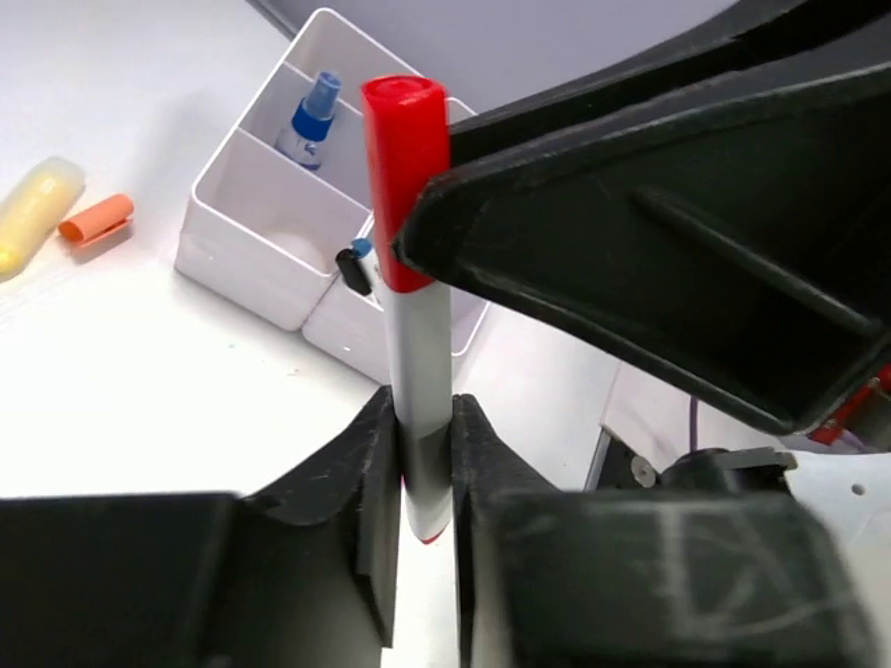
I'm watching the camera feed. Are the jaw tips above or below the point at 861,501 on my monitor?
The jaw tips appear above the point at 861,501 in the photo.

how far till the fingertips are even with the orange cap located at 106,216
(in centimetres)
Still 17.9 centimetres.

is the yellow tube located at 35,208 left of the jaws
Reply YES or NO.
YES

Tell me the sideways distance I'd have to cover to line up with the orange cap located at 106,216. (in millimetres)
Something like 197 millimetres left.

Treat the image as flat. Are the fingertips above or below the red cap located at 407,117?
In the image, the fingertips are below the red cap located at 407,117.

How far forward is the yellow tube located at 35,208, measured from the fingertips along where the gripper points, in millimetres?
Roughly 172 millimetres ahead of the tips.

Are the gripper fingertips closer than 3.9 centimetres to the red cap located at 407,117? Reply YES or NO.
NO

